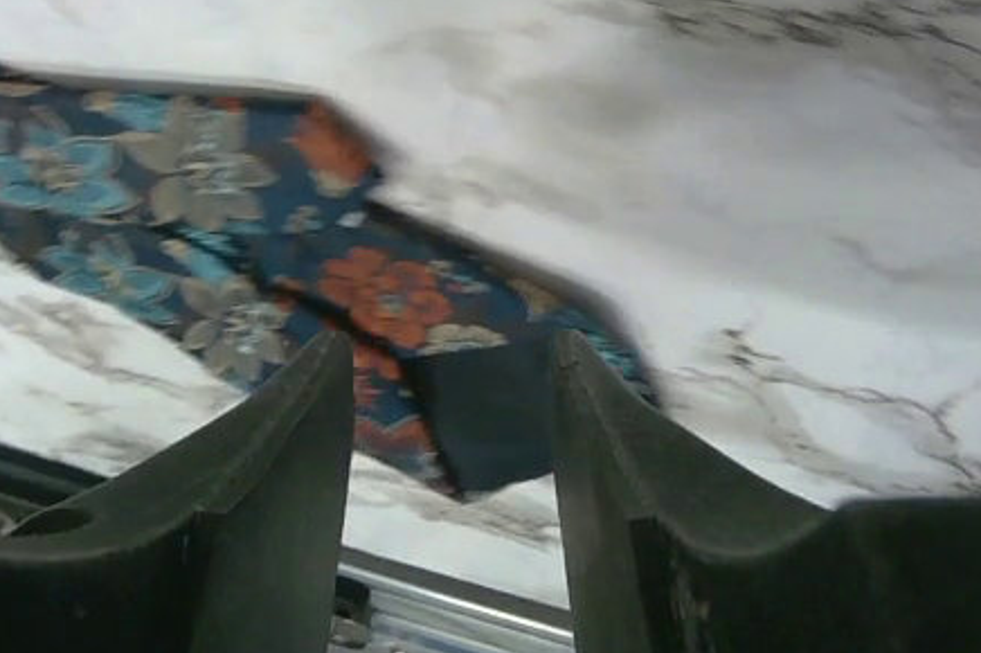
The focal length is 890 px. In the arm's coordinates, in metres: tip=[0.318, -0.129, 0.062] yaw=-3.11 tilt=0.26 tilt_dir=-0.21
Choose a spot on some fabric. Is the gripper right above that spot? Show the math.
Fabric: pixel (217, 217)
Going straight down, the gripper lands at: (512, 163)
Error right in the image ≈ -0.066 m
Error up in the image ≈ -0.021 m
Image right, in the arm's axes = (cos(yaw), sin(yaw)) = (cos(-3.11), sin(-3.11)) = (-1.000, -0.032)
Image up, in the arm's axes = (-sin(yaw), cos(yaw)) = (0.032, -1.000)
Move = error right × image right + error up × image up = -0.066 × (-1.000, -0.032) + (-0.021) × (0.032, -1.000) = (0.065, 0.023) m
Goal = tip + move = (0.318, -0.129) + (0.065, 0.023) = (0.383, -0.106) m
Distance to move = √(0.065² + 0.023²) = 0.069 m
Lined up (within 0.02 m)? 0.069 ≥ 0.02, so no
